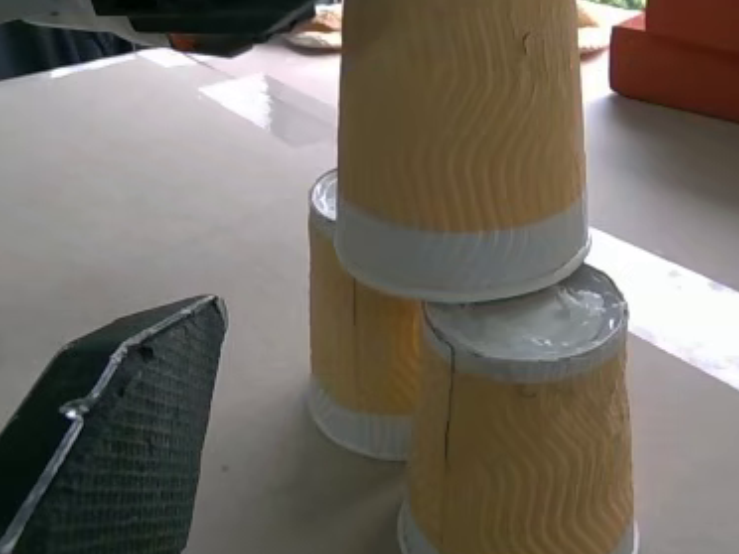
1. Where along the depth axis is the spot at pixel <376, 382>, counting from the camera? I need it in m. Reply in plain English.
The spot at pixel <376, 382> has a depth from the camera of 0.259 m.
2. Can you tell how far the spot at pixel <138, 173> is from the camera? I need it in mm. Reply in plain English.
The z-distance from the camera to the spot at pixel <138, 173> is 490 mm.
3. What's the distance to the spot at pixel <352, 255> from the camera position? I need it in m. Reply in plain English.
Looking through the camera, the spot at pixel <352, 255> is about 0.202 m away.
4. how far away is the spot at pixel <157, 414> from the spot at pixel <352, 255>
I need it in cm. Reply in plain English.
The real-world distance between the spot at pixel <352, 255> and the spot at pixel <157, 414> is approximately 12.2 cm.
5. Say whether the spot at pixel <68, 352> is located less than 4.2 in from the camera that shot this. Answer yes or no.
yes
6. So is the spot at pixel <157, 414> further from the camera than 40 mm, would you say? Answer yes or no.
yes
